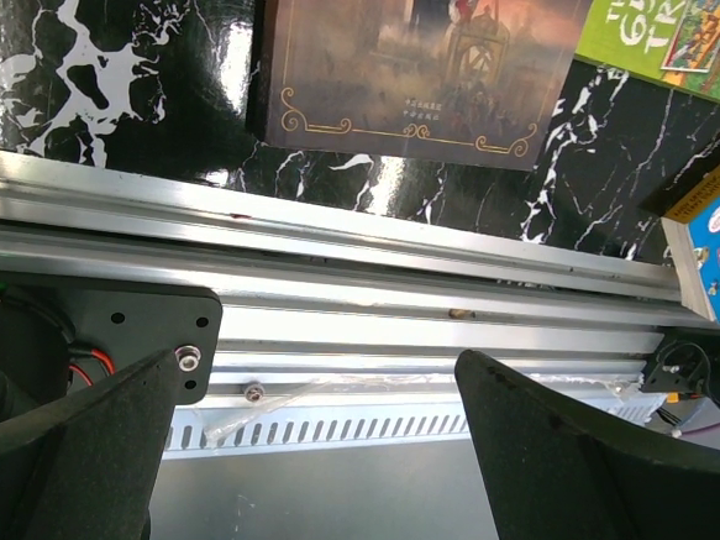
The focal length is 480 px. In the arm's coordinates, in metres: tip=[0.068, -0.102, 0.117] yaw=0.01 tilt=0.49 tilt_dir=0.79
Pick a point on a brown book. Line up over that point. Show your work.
Brown book: pixel (455, 80)
Going straight down, the gripper lands at: (238, 223)
Offset right in the image ≈ 0.097 m
Offset up in the image ≈ 0.070 m
Image right, in the arm's axes = (cos(yaw), sin(yaw)) = (cos(0.01), sin(0.01)) = (1.000, 0.010)
Image up, in the arm's axes = (-sin(yaw), cos(yaw)) = (-0.010, 1.000)
Move = offset right * image right + offset up * image up = 0.097 * (1.000, 0.010) + 0.070 * (-0.010, 1.000) = (0.096, 0.071) m
Goal = tip + move = (0.068, -0.102) + (0.096, 0.071) = (0.164, -0.031) m
Distance to move = sqrt(0.096^2 + 0.071^2) = 0.119 m
Lined up before the move (within 0.02 m)? 0.119 >= 0.02, so no
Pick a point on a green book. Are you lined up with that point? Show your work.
Green book: pixel (661, 40)
Going straight down, the gripper lands at: (238, 223)
Offset right in the image ≈ 0.218 m
Offset up in the image ≈ 0.087 m
Image right, in the arm's axes = (cos(yaw), sin(yaw)) = (cos(0.01), sin(0.01)) = (1.000, 0.010)
Image up, in the arm's axes = (-sin(yaw), cos(yaw)) = (-0.010, 1.000)
Move = offset right * image right + offset up * image up = 0.218 * (1.000, 0.010) + 0.087 * (-0.010, 1.000) = (0.217, 0.089) m
Goal = tip + move = (0.068, -0.102) + (0.217, 0.089) = (0.285, -0.013) m
Distance to move = sqrt(0.217^2 + 0.089^2) = 0.235 m
Lined up (within 0.02 m)? 0.235 >= 0.02, so no
